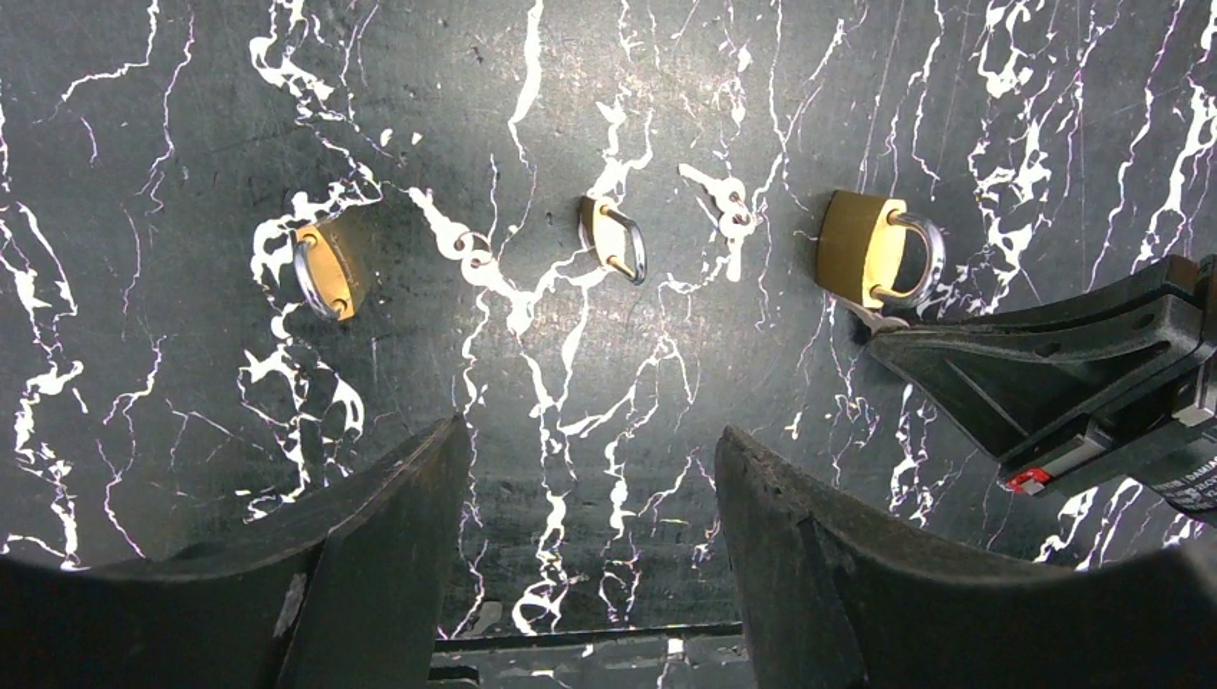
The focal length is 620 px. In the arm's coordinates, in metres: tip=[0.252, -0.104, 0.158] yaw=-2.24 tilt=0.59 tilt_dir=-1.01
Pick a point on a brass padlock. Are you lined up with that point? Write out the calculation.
Brass padlock: at (332, 273)
Going straight down, the gripper lands at: (524, 291)
Offset right in the picture ≈ -0.074 m
Offset up in the picture ≈ 0.018 m
Picture right, in the arm's axes = (cos(yaw), sin(yaw)) = (cos(-2.24), sin(-2.24)) = (-0.620, -0.784)
Picture up, in the arm's axes = (-sin(yaw), cos(yaw)) = (0.784, -0.620)
Move = offset right × picture right + offset up × picture up = -0.074 × (-0.620, -0.784) + 0.018 × (0.784, -0.620) = (0.060, 0.047) m
Goal = tip + move = (0.252, -0.104) + (0.060, 0.047) = (0.312, -0.057) m
Length of the move = √(0.060² + 0.047²) = 0.076 m
Lined up (within 0.02 m)? 0.076 ≥ 0.02, so no
